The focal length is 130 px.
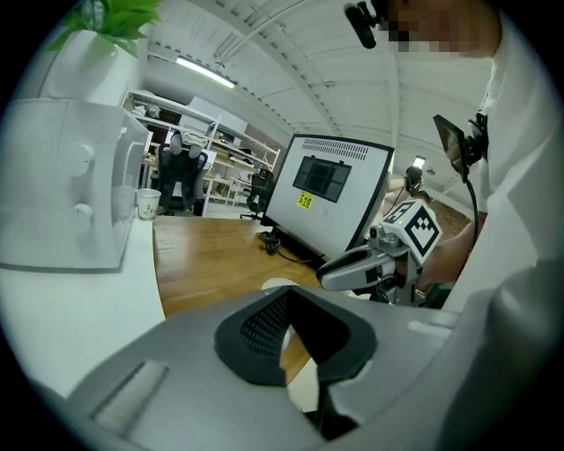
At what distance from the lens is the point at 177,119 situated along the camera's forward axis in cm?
238.8

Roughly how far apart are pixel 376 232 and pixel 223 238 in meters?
0.455

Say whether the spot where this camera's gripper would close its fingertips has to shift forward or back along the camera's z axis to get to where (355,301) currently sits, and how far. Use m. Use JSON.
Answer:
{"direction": "back", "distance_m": 0.037}

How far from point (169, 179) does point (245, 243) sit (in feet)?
4.405

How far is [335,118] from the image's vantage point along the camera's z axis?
2506 millimetres

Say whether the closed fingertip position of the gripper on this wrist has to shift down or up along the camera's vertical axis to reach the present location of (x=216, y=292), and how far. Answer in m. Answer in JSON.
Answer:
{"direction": "down", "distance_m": 0.089}

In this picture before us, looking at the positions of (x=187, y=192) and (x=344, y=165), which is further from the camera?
(x=187, y=192)

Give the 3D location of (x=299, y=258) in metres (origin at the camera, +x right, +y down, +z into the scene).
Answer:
(0.058, 0.139, 0.531)

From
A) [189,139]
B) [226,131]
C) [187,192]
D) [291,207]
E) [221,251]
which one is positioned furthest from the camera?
[226,131]

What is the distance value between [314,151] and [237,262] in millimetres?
485

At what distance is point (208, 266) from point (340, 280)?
30.2 cm

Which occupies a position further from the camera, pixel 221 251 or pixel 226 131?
pixel 226 131

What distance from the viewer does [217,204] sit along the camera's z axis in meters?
3.030

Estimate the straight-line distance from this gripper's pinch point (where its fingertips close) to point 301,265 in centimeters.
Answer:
39.7

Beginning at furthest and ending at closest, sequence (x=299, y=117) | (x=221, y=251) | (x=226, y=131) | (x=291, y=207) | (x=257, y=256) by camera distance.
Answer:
(x=299, y=117) > (x=226, y=131) > (x=291, y=207) > (x=257, y=256) > (x=221, y=251)

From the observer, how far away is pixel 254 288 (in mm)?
300

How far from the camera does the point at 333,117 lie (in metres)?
2.501

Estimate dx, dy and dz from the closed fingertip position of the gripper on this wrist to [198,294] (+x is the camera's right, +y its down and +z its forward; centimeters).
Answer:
(-17.8, 8.6, 10.9)

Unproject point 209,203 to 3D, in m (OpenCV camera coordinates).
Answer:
(-1.817, -0.518, 2.927)

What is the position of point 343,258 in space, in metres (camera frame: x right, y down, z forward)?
(0.100, 0.058, 0.214)

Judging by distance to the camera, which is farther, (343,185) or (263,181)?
(263,181)

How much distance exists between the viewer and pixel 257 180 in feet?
8.290

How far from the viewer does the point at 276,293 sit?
9.6 centimetres

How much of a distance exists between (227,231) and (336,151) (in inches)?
20.23

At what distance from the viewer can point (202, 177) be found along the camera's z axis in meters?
1.386

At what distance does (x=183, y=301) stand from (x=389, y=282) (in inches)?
14.15

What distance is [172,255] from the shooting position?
270mm
